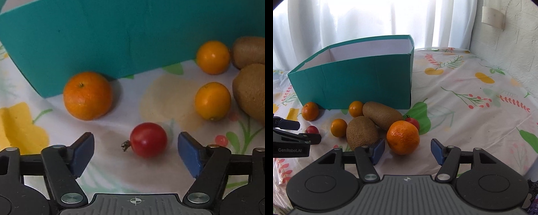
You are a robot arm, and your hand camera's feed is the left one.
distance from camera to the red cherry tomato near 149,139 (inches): 6
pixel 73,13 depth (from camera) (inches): 6
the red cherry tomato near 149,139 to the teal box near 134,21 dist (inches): 4
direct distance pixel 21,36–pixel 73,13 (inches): 2
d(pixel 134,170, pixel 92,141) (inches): 2
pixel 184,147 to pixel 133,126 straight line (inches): 3
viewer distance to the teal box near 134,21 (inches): 6
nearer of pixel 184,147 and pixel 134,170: pixel 184,147
